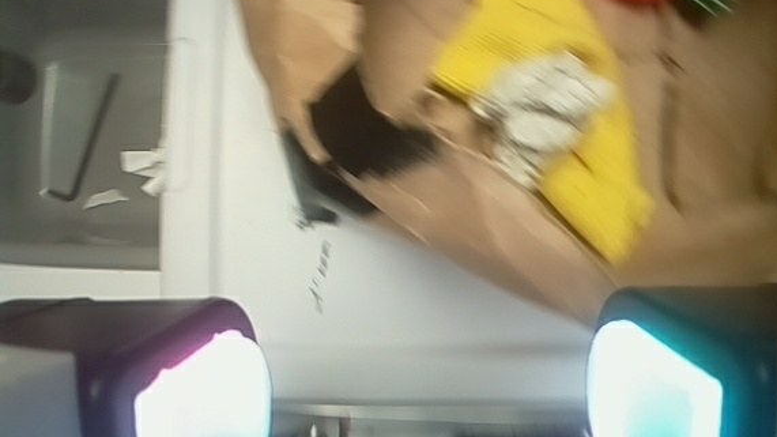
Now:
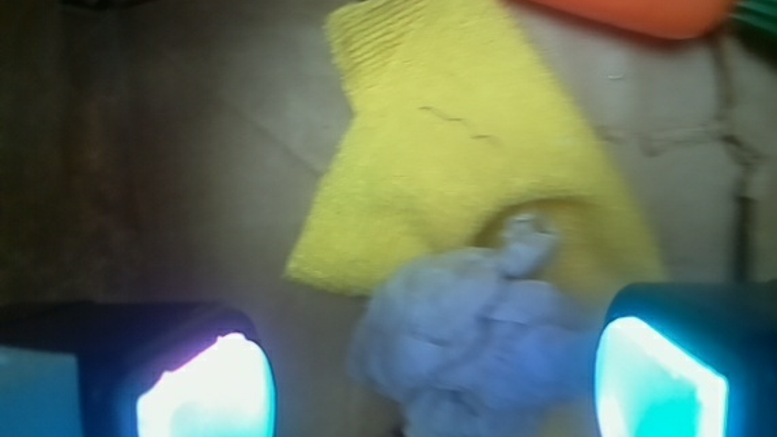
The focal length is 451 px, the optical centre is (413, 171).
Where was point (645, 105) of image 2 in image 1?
[620, 33]
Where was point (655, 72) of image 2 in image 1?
[627, 16]
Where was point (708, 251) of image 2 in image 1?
[648, 113]
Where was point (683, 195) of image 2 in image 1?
[637, 82]
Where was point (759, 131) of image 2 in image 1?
[679, 54]
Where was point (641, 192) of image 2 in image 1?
[614, 78]
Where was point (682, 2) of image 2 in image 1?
out of view
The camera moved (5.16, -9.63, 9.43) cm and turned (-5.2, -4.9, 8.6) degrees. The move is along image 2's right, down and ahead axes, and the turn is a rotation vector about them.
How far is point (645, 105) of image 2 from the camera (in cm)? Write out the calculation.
Same point in image 1: (620, 33)
Lens distortion: small
Without the rotation = (620, 33) rotated by (5.2, 4.9, -8.6) degrees = (649, -56)
Disparity in y = -56 - 105 = -161 px
Pixels from centre = -56 - 171 = -227 px
Depth = (focal length * move down - pixels from centre * move ahead) / disparity = (451 * (-9.63) - (-227) * 9.43) / (-161) = (-4343.13 - (-2140.61)) / (-161) = -2202.52 / (-161) = 13.7 cm
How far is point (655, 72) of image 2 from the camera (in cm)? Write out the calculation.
Same point in image 1: (627, 16)
Lens distortion: small
Without the rotation = (627, 16) rotated by (5.2, 4.9, -8.6) degrees = (655, -76)
Disparity in y = -76 - 72 = -148 px
Pixels from centre = -76 - 171 = -247 px
Depth = (focal length * move down - pixels from centre * move ahead) / disparity = (451 * (-9.63) - (-247) * 9.43) / (-148) = (-4343.13 - (-2329.21)) / (-148) = -2013.92 / (-148) = 13.6 cm
